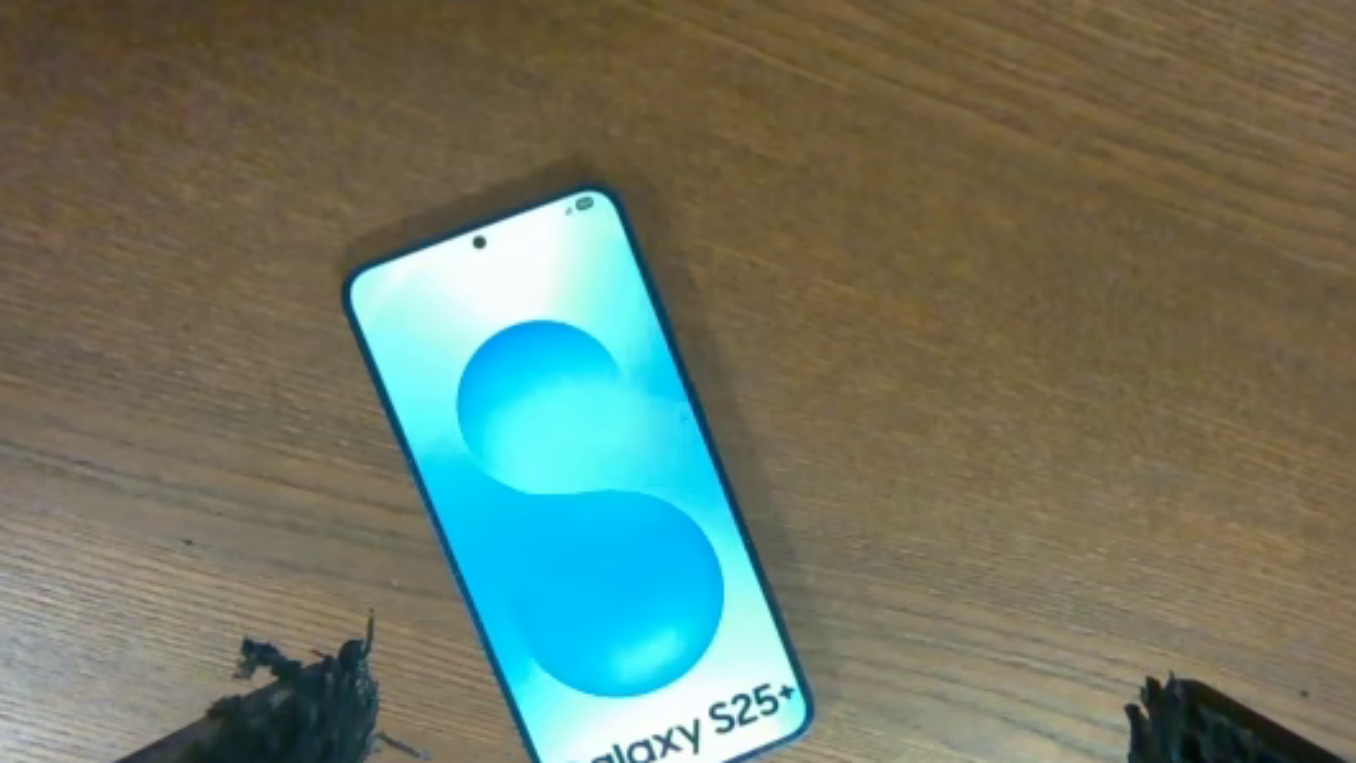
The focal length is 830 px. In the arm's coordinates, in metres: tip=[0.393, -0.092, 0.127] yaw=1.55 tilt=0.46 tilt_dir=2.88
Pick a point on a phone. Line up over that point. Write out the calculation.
Phone: at (505, 318)
Spot straight below the gripper: (712, 546)
Gap right in the picture ~ -0.053 m
Gap up in the picture ~ 0.060 m
Picture right, in the arm's axes = (cos(yaw), sin(yaw)) = (cos(1.55), sin(1.55)) = (0.021, 1.000)
Picture up, in the arm's axes = (-sin(yaw), cos(yaw)) = (-1.000, 0.021)
Move = gap right * picture right + gap up * picture up = -0.053 * (0.021, 1.000) + 0.060 * (-1.000, 0.021) = (-0.061, -0.052) m
Goal = tip + move = (0.393, -0.092) + (-0.061, -0.052) = (0.332, -0.144) m
Length of the move = sqrt((-0.061)**2 + (-0.052)**2) = 0.080 m
Lined up to begin with (within 0.02 m)? 0.080 >= 0.02, so no
